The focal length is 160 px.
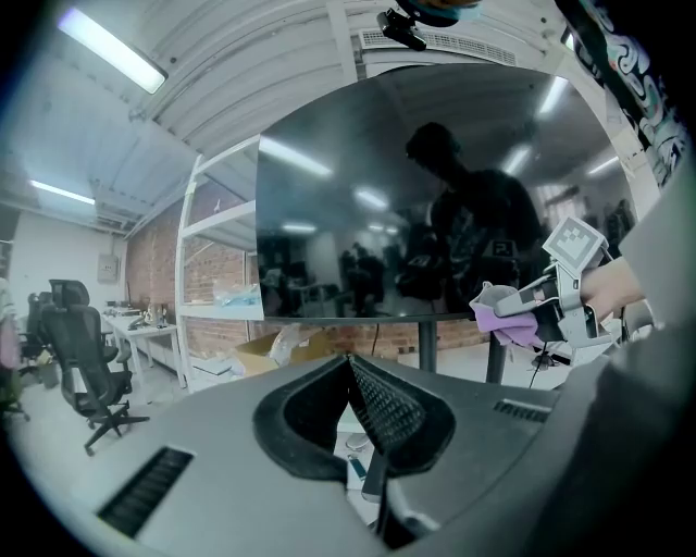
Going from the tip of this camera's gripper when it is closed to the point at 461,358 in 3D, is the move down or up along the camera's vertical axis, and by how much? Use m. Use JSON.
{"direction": "down", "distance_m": 0.468}

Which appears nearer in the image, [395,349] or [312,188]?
[312,188]

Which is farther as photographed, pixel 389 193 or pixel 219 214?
pixel 219 214

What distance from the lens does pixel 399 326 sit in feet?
3.660

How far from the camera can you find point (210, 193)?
1.572 m

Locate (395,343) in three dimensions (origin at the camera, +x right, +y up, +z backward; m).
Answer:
(0.341, -0.474, -1.109)

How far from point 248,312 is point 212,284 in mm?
1356

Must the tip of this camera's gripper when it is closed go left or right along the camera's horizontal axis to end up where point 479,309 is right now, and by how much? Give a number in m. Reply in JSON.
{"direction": "right", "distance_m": 0.225}

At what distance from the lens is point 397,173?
324 mm

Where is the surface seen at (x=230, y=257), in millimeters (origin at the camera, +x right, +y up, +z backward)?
(-1149, 198, -1394)

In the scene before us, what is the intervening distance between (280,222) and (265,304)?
0.251m

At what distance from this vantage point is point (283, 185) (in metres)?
0.436

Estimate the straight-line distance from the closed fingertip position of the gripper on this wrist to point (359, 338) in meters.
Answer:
1.122

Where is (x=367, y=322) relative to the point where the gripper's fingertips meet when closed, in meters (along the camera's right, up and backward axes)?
(0.035, -0.049, -0.253)

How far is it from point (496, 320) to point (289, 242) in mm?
497

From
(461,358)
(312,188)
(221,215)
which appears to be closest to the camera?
(312,188)

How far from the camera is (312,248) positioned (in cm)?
40.9

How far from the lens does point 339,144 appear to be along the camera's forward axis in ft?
1.206

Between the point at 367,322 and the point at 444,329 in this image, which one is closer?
the point at 367,322

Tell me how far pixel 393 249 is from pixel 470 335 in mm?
1171

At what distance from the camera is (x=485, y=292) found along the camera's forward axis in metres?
0.249

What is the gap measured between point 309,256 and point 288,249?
73 mm

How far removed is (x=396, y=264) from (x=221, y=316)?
70.1 centimetres

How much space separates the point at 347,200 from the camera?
370 mm

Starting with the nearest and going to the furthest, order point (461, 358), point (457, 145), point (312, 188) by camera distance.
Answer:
point (457, 145) → point (312, 188) → point (461, 358)

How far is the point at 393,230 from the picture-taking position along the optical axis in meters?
0.338

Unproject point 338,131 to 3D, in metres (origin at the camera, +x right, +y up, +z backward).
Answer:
(-0.025, 0.409, -0.366)
